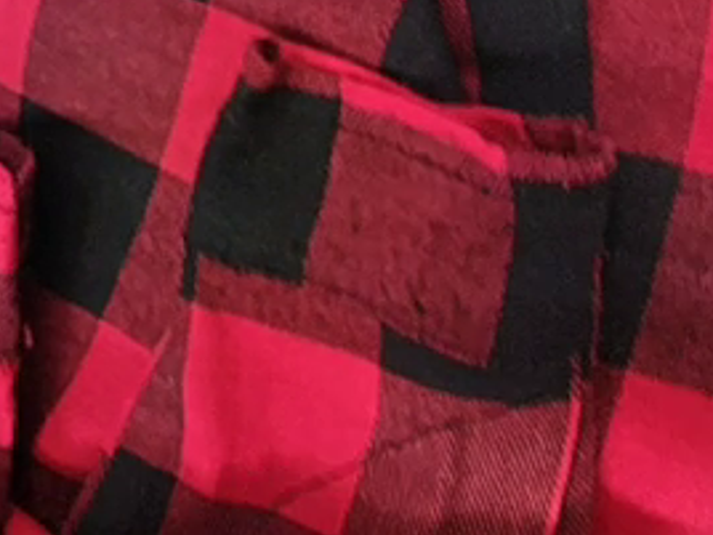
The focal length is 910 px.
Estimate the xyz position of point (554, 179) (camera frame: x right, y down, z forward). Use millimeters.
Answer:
(31, -13, 140)

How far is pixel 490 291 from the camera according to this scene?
0.148 m

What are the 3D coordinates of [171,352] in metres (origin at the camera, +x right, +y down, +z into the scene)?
(-0.037, 0.017, 0.179)

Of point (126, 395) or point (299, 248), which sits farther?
point (126, 395)

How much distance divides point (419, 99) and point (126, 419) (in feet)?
0.295

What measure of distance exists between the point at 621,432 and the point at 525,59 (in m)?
0.070

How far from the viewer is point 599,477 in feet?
0.530

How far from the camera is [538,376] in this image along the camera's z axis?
0.154 metres

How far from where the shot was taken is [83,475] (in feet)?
0.616

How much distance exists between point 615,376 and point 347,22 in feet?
0.264

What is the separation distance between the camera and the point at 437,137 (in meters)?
0.147

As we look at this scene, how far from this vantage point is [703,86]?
6.14 inches

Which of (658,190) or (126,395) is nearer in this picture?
(658,190)

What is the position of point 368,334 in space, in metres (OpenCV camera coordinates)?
(0.002, 0.012, 0.166)

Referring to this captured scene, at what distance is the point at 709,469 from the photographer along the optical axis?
156 mm

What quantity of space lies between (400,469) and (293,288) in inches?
1.54

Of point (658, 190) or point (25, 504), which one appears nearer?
point (658, 190)

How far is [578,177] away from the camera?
0.456 feet

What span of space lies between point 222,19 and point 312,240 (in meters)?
0.046

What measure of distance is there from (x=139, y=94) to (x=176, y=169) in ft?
0.056

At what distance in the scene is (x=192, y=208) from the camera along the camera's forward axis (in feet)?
0.551
